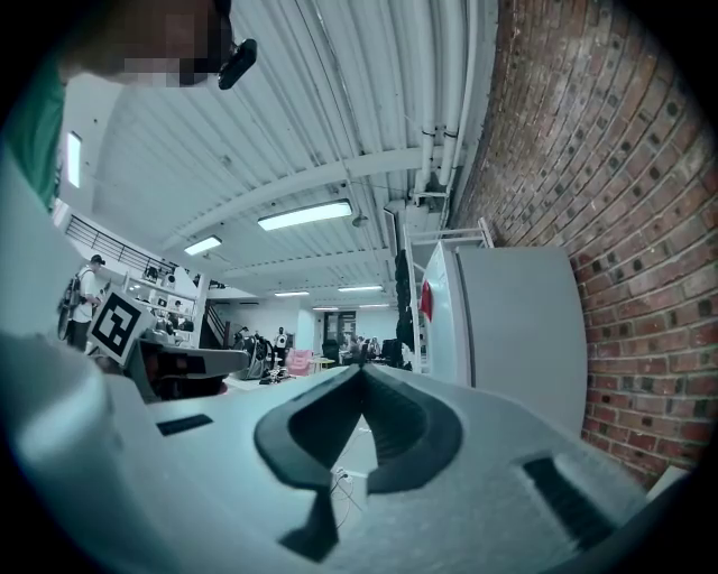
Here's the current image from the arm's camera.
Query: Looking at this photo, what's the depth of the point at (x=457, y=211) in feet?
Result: Around 5.5 ft.
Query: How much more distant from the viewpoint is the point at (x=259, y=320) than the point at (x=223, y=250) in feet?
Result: Looks like 4.5 ft.
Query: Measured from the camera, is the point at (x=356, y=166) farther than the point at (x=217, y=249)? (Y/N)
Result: N
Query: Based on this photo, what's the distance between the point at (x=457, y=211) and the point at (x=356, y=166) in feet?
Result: Roughly 3.9 ft.
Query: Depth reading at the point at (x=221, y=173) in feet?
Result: 4.8 ft from the camera.
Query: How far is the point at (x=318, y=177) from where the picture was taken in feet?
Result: Roughly 5.1 ft.
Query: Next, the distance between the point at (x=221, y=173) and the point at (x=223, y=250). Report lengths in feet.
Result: They're about 7.0 ft apart.
